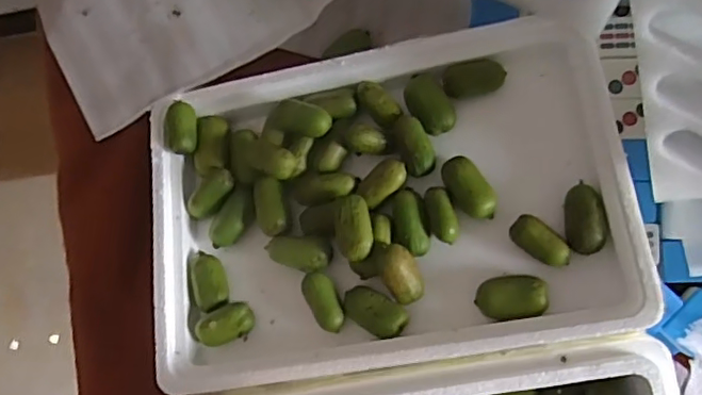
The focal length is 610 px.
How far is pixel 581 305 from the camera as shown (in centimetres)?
40.3

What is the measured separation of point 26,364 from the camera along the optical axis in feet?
3.704

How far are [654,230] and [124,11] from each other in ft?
1.496

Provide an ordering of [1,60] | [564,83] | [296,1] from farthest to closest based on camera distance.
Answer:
[1,60]
[296,1]
[564,83]

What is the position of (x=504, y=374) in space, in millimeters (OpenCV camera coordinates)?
(100, 115, 391)

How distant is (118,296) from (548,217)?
36.2 cm

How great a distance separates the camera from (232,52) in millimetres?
510

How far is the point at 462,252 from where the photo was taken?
1.425ft

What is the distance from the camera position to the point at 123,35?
52.5cm

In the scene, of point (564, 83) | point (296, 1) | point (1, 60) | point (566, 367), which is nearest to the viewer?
point (566, 367)

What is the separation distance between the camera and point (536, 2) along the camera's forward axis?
430mm

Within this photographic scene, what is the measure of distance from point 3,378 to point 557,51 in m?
1.115

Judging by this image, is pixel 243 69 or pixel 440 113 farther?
pixel 243 69

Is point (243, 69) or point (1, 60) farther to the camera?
point (1, 60)

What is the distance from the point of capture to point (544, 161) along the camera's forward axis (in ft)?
1.459

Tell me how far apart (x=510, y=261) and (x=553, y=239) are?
0.121 ft

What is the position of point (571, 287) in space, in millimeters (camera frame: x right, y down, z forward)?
(150, 62, 409)

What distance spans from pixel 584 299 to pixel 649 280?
0.044 m

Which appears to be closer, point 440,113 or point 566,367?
point 566,367

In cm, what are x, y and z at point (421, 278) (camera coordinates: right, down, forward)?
(5.0, 5.7, 43.1)

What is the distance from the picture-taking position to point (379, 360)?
409 millimetres

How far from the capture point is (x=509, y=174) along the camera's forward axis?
45.4 cm

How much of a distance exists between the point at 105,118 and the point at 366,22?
224 millimetres
